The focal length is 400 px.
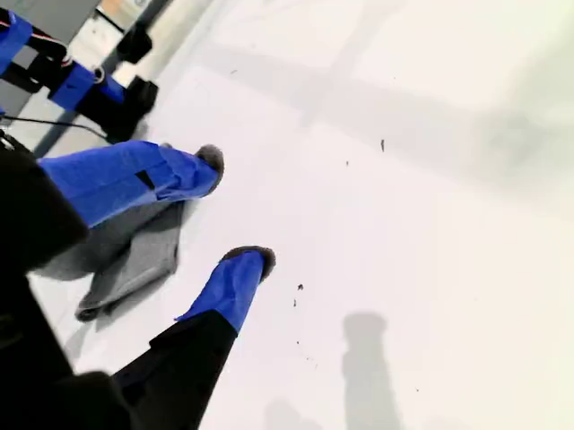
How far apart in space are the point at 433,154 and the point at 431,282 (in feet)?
0.209

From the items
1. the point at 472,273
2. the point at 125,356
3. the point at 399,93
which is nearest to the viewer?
the point at 472,273

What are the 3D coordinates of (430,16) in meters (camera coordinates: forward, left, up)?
(0.235, -0.081, 0.115)

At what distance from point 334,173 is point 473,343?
0.122m

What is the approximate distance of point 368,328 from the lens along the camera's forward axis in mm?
176

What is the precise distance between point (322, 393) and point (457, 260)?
8.0 cm

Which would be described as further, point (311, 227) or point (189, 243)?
point (189, 243)

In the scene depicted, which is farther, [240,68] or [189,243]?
[240,68]

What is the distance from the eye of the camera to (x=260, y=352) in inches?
8.28

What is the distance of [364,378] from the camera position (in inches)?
6.51

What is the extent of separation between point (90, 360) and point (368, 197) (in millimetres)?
272

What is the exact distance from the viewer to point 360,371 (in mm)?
168

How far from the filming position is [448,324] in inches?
6.07

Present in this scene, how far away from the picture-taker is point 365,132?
0.234m

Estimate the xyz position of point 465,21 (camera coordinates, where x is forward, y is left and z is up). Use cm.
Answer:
(21.4, -9.2, 10.2)

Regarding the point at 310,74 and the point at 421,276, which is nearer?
the point at 421,276

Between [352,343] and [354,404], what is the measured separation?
2.5 centimetres

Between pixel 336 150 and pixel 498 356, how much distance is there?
0.472 ft

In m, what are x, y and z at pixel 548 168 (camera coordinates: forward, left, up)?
(0.154, -0.098, 0.017)

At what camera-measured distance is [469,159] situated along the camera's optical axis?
0.180 m

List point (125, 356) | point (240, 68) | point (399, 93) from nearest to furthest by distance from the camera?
point (399, 93)
point (125, 356)
point (240, 68)

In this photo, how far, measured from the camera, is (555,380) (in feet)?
0.411

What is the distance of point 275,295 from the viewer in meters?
0.223
